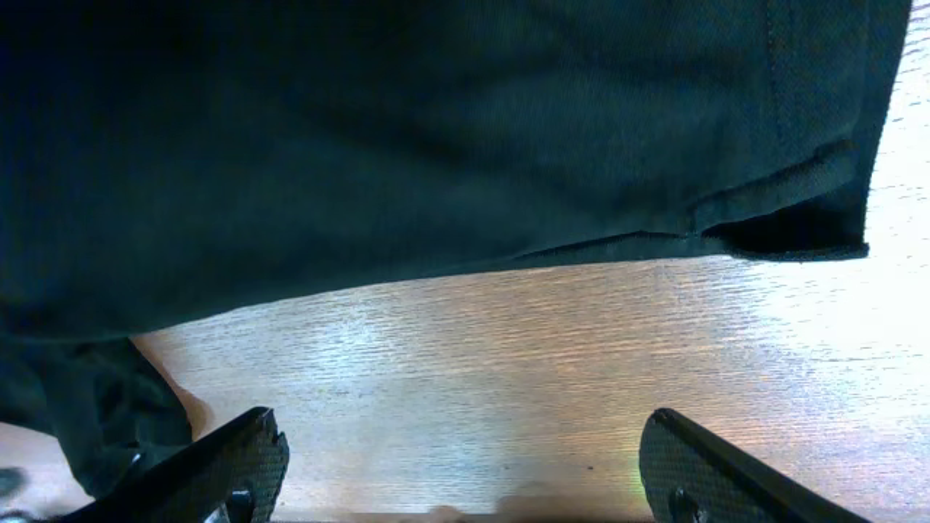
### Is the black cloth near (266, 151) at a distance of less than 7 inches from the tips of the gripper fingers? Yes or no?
Yes.

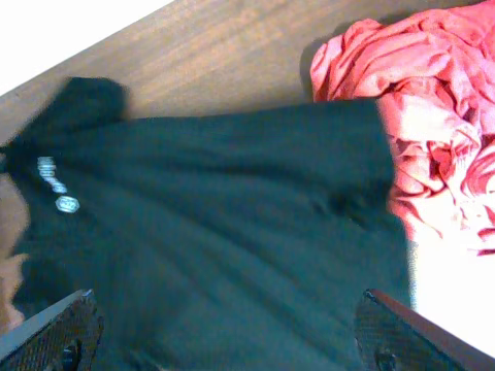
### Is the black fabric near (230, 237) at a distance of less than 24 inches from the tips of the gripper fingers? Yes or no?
Yes.

